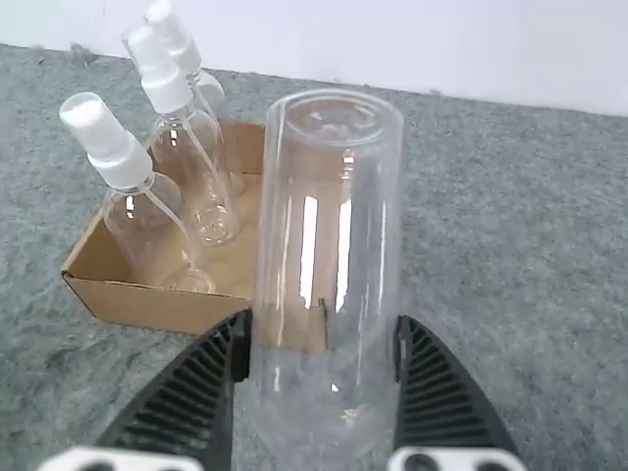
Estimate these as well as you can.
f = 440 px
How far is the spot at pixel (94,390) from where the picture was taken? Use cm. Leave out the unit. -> 29.0
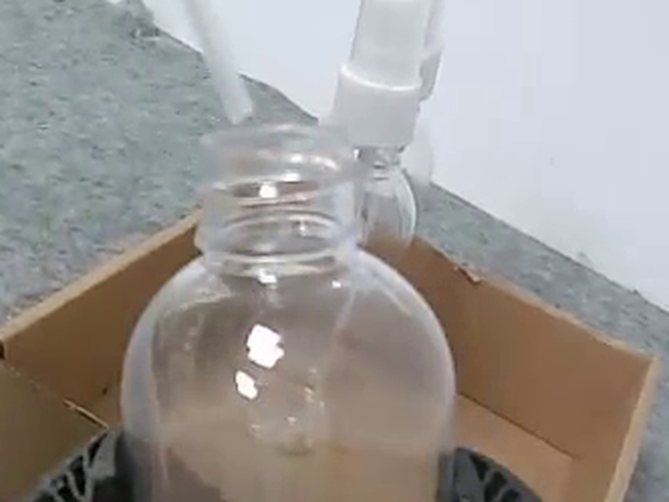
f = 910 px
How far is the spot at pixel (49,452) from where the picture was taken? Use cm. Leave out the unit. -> 22.9
